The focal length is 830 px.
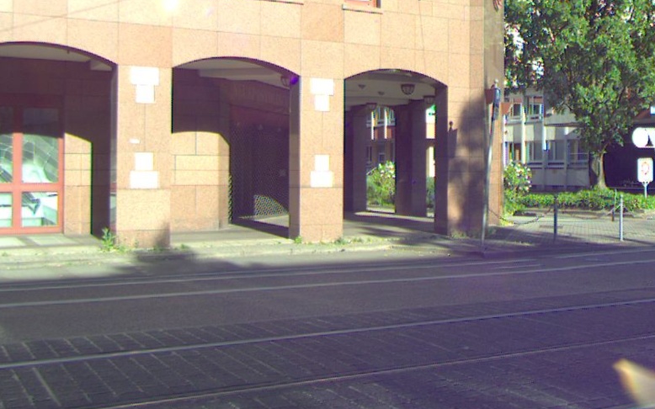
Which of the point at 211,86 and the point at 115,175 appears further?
the point at 211,86

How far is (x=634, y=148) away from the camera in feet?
114

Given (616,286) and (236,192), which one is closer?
(616,286)

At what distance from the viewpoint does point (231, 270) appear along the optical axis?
1191 centimetres

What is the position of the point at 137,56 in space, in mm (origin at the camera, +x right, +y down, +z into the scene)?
(-3532, -2679, 15740)

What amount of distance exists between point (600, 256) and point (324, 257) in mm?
4639

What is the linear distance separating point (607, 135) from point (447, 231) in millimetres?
23562

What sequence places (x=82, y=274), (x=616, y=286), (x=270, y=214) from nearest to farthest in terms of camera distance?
(x=616, y=286)
(x=82, y=274)
(x=270, y=214)

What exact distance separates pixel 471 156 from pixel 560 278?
9582 mm

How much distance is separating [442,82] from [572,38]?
1935 centimetres

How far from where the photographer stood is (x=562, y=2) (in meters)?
34.1

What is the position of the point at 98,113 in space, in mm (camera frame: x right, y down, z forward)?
(-4977, -1935, 18455)

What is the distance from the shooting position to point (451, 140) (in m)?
19.0

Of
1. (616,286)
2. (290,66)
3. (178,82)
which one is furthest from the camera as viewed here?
(178,82)

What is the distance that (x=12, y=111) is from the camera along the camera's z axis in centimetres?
1797

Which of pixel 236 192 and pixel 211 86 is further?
pixel 236 192

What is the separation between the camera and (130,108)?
51.6 feet

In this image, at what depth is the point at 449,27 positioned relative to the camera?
18.8 m

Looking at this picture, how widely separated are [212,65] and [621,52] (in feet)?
73.8

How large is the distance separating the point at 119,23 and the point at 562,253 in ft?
29.5

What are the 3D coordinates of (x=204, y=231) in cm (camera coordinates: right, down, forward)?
(-239, 48, 1655)

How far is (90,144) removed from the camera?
1845 cm

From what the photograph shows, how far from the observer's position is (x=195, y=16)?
53.1 ft
